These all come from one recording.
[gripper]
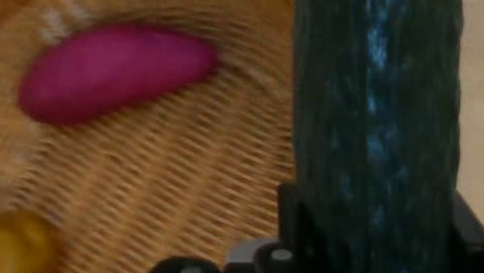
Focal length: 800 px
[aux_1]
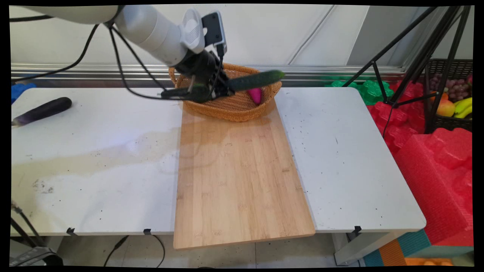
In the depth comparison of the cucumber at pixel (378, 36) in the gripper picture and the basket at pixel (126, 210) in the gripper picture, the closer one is the cucumber.
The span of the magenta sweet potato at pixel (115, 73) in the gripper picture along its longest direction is 10.7 cm.
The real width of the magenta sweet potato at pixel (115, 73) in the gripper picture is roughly 4.4 cm.
